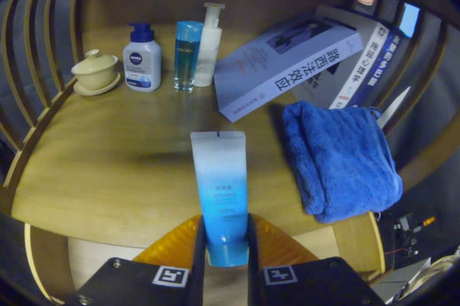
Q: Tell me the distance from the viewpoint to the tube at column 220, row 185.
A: Roughly 12 cm.
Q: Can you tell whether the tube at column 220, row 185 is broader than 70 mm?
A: No.
